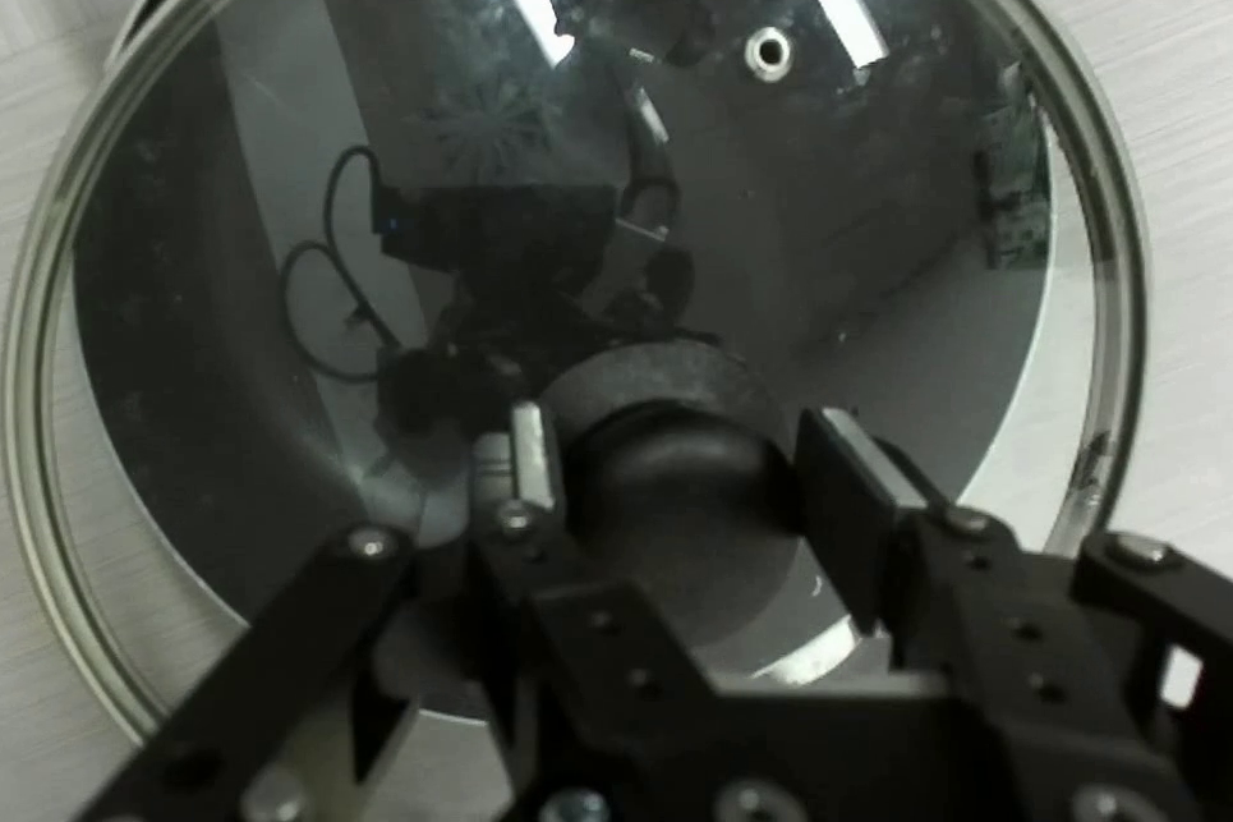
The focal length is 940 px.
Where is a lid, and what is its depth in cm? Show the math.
Location: (509, 152)
Edge pixels: (8, 354), (1116, 133)
Size in pixels = √((1116 − 8)² + (354 − 133)²) = 1130 px
Physical size ≈ 24.4 cm
Depth = focal length × physical size / size in pixels = 940 × 24.4 / 1130 = 20.3 cm
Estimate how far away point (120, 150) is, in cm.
19.3
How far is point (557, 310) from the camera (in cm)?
20.6
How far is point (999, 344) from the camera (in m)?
0.215
